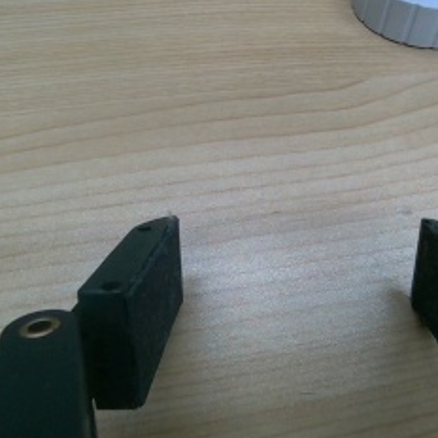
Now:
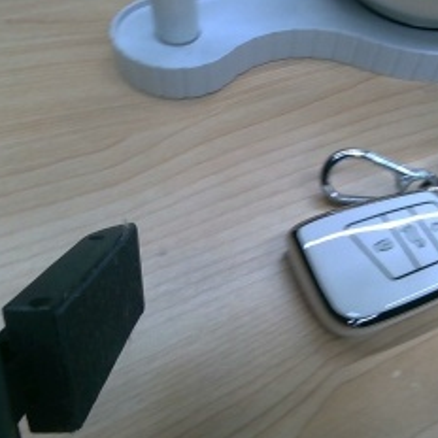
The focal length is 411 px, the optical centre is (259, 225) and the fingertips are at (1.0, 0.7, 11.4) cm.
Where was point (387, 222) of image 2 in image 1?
out of view
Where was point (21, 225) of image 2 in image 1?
[251, 151]
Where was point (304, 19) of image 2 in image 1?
out of view
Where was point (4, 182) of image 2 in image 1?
[235, 105]
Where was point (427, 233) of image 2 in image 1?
out of view
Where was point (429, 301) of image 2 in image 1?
out of view
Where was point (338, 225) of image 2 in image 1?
out of view
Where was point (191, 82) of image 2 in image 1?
out of view
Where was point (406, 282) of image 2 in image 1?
out of view
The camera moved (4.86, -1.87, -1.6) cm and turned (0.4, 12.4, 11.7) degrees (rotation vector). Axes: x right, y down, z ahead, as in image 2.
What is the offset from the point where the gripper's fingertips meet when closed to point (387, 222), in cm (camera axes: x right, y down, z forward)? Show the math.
Same point in image 1: out of view, so can't triangulate
Estimated depth ~ 13.4 cm
Right of the camera = (x - centre x) * depth / focal length = (387 - 259) * 13.4 / 411 = 4.2 cm
Down from the camera = (y - centre y) * depth / focal length = (222 - 225) * 13.4 / 411 = -0.1 cm
From the fingertips = (right, down, depth) - fingertips = (4.2, -0.1, 13.4) - (1.0, 0.7, 11.4) = (3.2, -0.8, 2.0) cm
If I closed now, would that point be between the fingertips? no
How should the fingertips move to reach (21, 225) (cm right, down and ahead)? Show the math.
Same point in image 1: (251, 151)
Lens distortion: small
With the camera's turn undone = (251, 151) rotated by (-0.4, -12.4, -11.7) degrees = (146, 164)
Disparity in x = 146 - 21 = 125 px
Pixels from centre = 146 - 259 = -113 px
Depth = (focal length * move right - pixels from centre * move ahead) / disparity = (411 * 4.86 - (-113) * (-1.6)) / 125 = (1997.46 - 180.8) / 125 = 1816.66 / 125 = 14.5 cm
Right of the camera = (x - centre x) * depth / focal length = (21 - 259) * 14.5 / 411 = -8.4 cm
Down from the camera = (y - centre y) * depth / focal length = (225 - 225) * 14.5 / 411 = 0.0 cm
From the fingertips = (right, down, depth) - fingertips = (-8.4, 0.0, 14.5) - (1.0, 0.7, 11.4) = (-9.4, -0.7, 3.1) cm
If I closed now, would that point be between the fingertips? no
